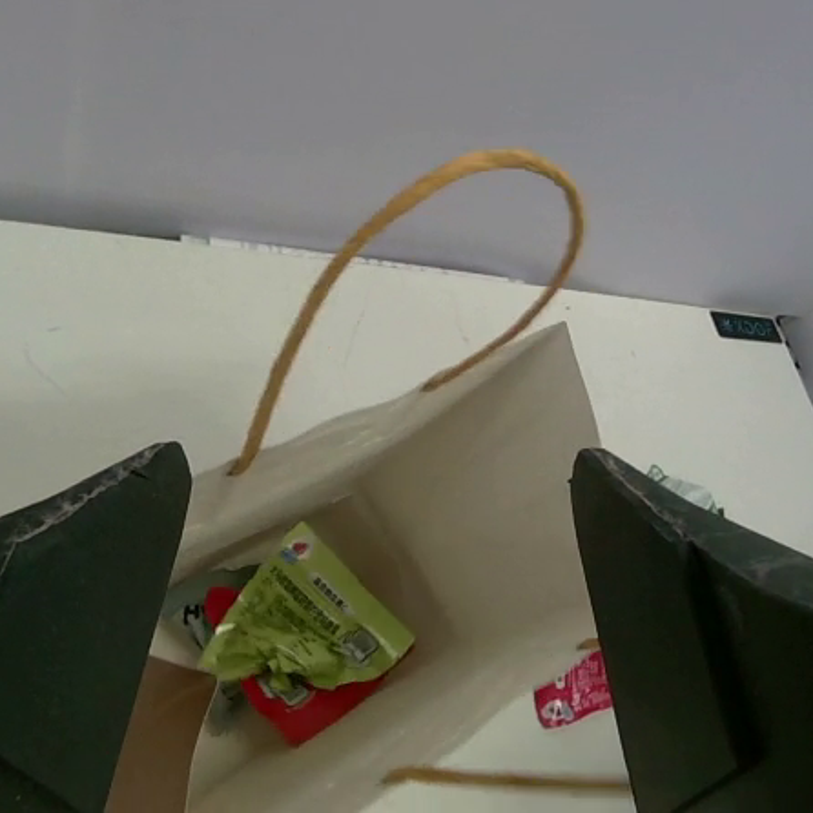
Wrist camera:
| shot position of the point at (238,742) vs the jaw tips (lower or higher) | lower |
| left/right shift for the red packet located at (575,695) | right 13 centimetres |
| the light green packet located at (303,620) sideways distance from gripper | left 5 centimetres |
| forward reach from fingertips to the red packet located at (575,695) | 7 centimetres |
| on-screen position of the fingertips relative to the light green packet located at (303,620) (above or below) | above |
